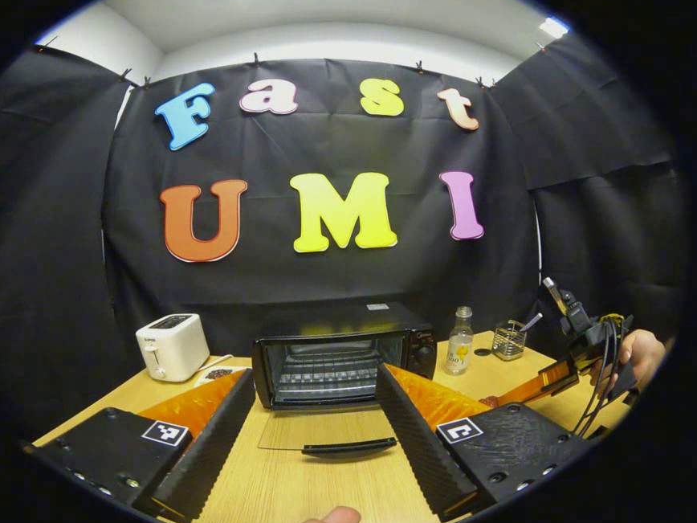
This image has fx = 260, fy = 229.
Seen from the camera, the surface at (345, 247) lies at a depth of 837 mm.
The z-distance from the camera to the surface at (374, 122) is 846 mm.
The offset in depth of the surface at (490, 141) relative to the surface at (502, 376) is 397 mm.
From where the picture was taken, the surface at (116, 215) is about 607 mm away.
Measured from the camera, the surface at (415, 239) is 856 mm away.
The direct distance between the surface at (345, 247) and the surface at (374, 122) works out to 559 mm.
